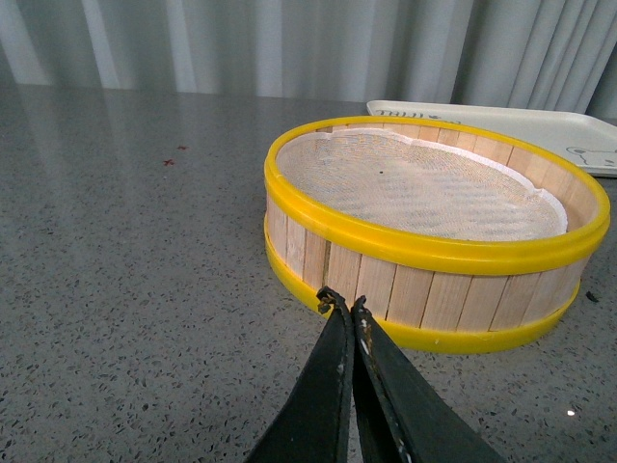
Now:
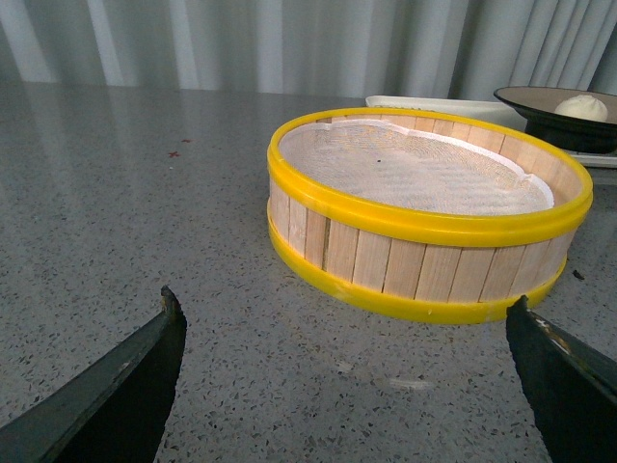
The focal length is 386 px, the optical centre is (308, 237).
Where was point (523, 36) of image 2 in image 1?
[528, 40]
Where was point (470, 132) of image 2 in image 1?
[477, 142]
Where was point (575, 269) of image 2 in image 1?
[588, 290]
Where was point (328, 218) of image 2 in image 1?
[328, 241]
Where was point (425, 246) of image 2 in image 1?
[433, 273]
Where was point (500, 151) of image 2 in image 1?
[508, 163]
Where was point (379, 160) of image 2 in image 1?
[381, 171]
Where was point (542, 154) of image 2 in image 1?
[552, 168]
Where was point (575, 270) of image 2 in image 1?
[588, 291]
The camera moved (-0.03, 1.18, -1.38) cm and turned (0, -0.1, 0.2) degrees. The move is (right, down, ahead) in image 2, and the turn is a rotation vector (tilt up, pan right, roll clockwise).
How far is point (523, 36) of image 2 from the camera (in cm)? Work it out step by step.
In image 1: (528, 40)
Lens distortion: small
Without the rotation = (528, 40) rotated by (0, 0.1, -0.2) degrees = (528, 39)
Parallax in x = 528 - 523 = 5 px, too small to triangulate
Depth: about 64.2 cm
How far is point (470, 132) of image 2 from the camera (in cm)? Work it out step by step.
In image 1: (477, 142)
Lens distortion: small
Without the rotation = (477, 142) rotated by (0, 0.1, -0.2) degrees = (477, 141)
Parallax in y = 141 - 132 = 9 px, too small to triangulate
Depth: about 34.2 cm
